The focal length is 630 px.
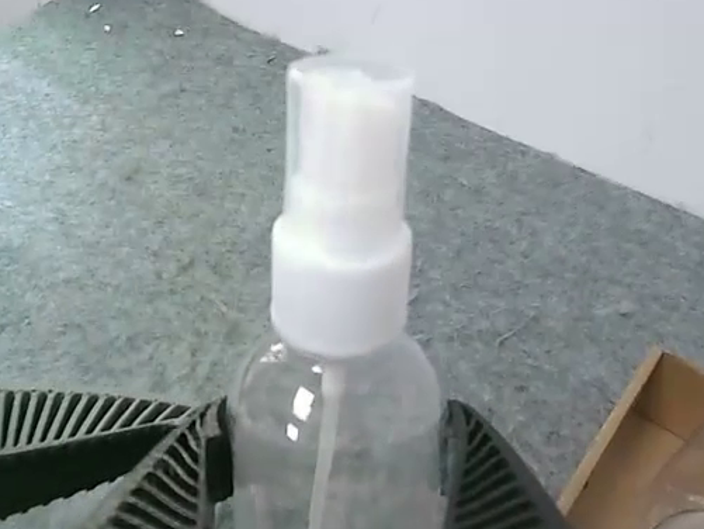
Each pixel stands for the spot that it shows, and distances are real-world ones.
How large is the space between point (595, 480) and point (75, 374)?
0.262 meters

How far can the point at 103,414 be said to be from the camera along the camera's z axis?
168mm

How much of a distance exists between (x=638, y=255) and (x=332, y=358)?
34.2 centimetres

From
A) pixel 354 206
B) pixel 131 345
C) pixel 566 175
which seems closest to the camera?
pixel 354 206

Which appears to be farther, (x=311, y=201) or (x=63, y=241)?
(x=63, y=241)

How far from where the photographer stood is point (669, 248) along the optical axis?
40.2cm

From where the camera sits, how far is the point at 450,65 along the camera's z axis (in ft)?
1.608

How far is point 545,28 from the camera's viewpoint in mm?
428

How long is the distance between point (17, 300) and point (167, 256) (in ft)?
0.275

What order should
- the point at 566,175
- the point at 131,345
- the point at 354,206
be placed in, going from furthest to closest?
the point at 566,175
the point at 131,345
the point at 354,206

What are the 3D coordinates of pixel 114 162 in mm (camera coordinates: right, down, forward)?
(-160, -69, 436)

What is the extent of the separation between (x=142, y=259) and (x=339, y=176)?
0.309 m

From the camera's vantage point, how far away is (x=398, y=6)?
1.619 ft

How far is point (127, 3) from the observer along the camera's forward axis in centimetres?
58.0

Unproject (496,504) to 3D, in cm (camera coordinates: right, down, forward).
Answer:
(2.4, 3.9, 10.2)

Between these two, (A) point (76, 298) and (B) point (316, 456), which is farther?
(A) point (76, 298)

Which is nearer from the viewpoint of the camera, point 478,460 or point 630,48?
point 478,460

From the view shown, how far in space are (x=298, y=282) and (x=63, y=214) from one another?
0.345m

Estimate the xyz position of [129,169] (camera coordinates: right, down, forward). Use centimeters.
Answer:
(-14.9, -6.3, 43.2)

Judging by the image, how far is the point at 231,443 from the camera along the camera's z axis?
0.403 feet

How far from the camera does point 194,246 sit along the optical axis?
38.6 cm

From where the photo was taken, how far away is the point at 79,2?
0.580m

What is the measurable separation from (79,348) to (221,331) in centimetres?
7.4
